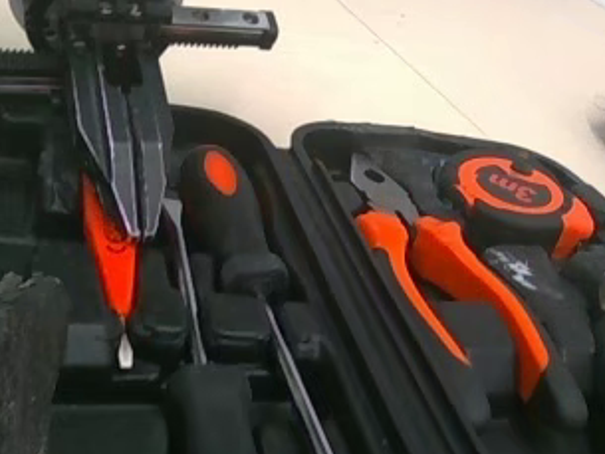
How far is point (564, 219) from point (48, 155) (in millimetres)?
201

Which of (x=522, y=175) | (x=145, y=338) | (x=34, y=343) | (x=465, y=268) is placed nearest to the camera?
(x=34, y=343)

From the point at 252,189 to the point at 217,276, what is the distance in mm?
51

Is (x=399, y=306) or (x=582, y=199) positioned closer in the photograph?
(x=399, y=306)

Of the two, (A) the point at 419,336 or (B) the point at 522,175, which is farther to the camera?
(B) the point at 522,175

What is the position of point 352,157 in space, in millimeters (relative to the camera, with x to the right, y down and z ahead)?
(22, -31, 346)

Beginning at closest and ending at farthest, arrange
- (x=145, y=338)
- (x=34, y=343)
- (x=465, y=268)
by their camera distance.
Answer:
(x=34, y=343) → (x=145, y=338) → (x=465, y=268)

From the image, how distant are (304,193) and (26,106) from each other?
111mm

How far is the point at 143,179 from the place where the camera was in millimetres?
250

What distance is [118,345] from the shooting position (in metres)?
0.210

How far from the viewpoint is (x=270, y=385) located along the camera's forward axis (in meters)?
0.217

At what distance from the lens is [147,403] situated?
0.211m

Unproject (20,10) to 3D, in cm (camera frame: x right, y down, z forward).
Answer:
(-10.1, -7.7, 27.4)

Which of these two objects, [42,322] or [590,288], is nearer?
[42,322]

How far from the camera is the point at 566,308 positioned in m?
0.268

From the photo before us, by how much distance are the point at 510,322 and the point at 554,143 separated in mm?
260

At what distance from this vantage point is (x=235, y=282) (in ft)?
0.784

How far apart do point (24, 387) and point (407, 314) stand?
0.536 ft

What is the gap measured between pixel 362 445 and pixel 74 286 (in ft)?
0.298

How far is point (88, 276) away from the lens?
0.224 m

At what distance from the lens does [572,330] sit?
0.850 ft

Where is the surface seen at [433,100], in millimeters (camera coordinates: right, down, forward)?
(82, -80, 492)

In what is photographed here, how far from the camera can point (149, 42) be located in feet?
0.884
